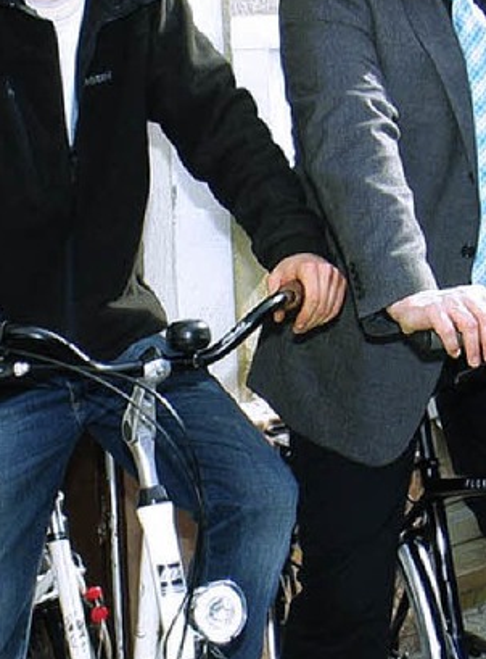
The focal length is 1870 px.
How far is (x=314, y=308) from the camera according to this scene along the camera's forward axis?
326cm

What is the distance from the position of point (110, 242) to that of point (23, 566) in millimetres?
633

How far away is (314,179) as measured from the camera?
342 centimetres

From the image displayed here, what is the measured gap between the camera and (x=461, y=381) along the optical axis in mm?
3831

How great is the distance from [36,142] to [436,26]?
0.78 metres

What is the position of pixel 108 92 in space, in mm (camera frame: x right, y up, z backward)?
(-251, 442, -3561)

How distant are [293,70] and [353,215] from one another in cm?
41

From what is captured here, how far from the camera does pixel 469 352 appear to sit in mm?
2921

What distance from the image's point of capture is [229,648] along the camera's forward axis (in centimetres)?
349

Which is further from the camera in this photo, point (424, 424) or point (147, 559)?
point (424, 424)

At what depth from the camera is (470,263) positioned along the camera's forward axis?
3586 millimetres

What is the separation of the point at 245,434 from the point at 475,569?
2.99 meters

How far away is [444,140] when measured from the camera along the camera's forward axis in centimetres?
356

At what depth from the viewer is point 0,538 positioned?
3.42m

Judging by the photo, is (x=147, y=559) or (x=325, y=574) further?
(x=325, y=574)

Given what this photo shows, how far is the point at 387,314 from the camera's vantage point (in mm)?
3205

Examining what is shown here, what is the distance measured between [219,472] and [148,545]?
45 cm

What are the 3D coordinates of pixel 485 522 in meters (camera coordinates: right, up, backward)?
(0.51, -0.41, -3.93)

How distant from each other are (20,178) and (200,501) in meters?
0.75

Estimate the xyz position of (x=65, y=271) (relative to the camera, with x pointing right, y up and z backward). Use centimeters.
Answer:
(-33, 11, -355)
